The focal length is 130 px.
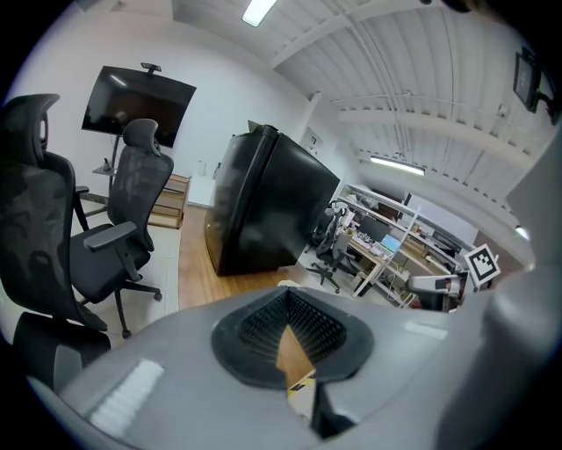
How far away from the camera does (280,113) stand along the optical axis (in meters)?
1.73

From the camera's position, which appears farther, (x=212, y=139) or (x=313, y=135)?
(x=313, y=135)

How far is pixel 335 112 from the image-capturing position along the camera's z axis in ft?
6.64

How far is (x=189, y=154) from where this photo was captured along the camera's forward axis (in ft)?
4.56

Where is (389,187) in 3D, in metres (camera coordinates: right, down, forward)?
(3.487, -1.153, 3.568)

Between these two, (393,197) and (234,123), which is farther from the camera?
(393,197)

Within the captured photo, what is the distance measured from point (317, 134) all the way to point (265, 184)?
2.38 m

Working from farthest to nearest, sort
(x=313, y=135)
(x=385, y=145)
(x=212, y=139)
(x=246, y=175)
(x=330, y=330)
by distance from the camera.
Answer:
(x=385, y=145) → (x=313, y=135) → (x=212, y=139) → (x=246, y=175) → (x=330, y=330)

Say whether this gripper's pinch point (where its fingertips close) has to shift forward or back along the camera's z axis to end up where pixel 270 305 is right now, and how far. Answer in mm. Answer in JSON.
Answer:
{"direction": "back", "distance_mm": 28}

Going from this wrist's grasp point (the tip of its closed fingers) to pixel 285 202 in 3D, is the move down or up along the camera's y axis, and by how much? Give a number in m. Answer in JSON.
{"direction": "up", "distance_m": 0.118}

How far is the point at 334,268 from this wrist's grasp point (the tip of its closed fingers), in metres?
1.98

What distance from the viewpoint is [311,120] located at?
1.88 m

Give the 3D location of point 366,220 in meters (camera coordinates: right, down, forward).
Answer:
(1.749, -0.056, 2.493)

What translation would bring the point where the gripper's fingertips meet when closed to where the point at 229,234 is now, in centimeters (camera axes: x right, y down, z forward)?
(-16.1, -2.1, 25.4)

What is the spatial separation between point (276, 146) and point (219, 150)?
1723mm

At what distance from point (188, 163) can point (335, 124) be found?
8.709ft

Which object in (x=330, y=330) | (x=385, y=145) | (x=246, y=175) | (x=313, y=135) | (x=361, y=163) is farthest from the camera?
(x=361, y=163)

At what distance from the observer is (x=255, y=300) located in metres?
0.08

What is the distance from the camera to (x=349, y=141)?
2794 mm

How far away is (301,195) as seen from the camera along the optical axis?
1.431 ft

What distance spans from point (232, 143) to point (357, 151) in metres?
3.94

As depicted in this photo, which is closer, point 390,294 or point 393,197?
point 390,294

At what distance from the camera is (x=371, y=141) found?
247.8 cm

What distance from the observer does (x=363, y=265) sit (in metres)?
2.71

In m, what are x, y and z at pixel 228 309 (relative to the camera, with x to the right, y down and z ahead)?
(-0.033, 0.053, 0.069)

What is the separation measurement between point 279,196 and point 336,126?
9.252 feet

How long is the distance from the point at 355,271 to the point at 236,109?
350.1cm
